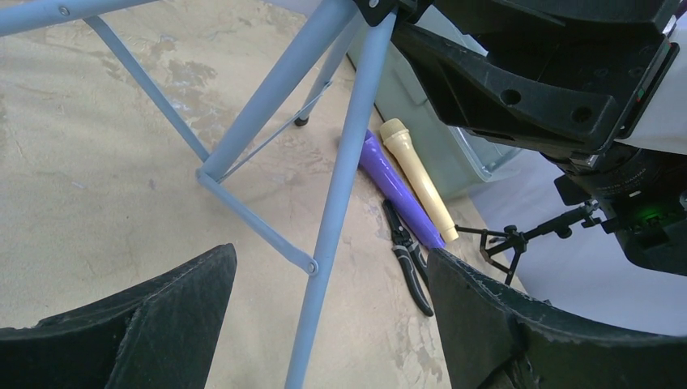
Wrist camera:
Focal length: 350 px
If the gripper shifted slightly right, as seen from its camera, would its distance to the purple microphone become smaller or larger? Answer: smaller
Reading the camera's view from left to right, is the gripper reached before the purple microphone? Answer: yes
